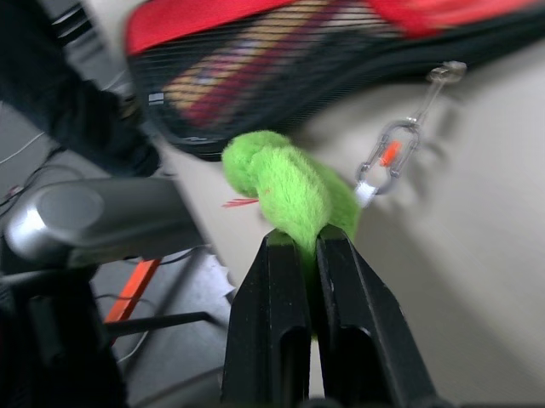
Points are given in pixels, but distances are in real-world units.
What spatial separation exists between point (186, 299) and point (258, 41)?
0.87 metres

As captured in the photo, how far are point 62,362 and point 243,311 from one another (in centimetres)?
26.3

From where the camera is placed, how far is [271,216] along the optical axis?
9.0 centimetres

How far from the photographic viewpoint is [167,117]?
0.484ft

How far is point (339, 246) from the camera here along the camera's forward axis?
7.6 centimetres

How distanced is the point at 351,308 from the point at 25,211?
1.093 ft

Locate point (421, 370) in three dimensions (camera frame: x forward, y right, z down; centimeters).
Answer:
(5.6, 2.6, 2.8)

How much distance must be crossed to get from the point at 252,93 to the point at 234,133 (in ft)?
0.06

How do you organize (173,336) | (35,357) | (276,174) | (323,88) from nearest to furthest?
(276,174), (323,88), (35,357), (173,336)

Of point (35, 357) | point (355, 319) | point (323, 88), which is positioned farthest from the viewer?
point (35, 357)

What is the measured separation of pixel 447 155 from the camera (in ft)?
0.39

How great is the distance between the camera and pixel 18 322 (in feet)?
0.82

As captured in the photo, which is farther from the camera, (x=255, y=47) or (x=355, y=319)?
(x=255, y=47)

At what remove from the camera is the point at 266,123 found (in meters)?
0.13

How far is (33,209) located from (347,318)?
1.070 feet

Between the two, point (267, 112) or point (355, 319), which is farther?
point (267, 112)

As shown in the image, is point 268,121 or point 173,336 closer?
point 268,121

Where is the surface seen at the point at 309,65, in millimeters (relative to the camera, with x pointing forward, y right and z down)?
(130, 16, -54)

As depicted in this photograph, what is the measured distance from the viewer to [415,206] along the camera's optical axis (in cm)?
11.7

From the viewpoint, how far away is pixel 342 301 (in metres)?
0.06

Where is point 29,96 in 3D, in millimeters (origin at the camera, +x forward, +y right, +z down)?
(843, -608, -274)

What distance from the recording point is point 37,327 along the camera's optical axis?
0.26 meters
